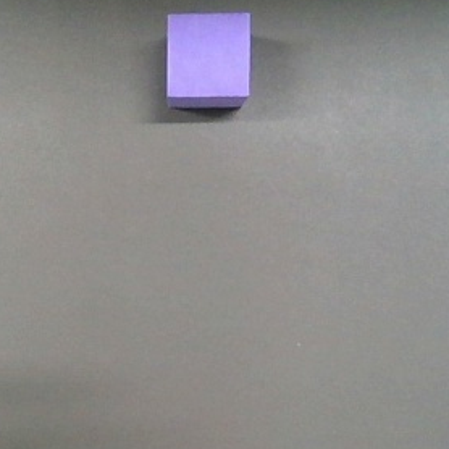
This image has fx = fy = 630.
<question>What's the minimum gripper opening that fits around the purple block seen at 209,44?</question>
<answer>6.1cm.</answer>
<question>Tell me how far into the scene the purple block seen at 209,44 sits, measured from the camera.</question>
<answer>45.8cm.</answer>
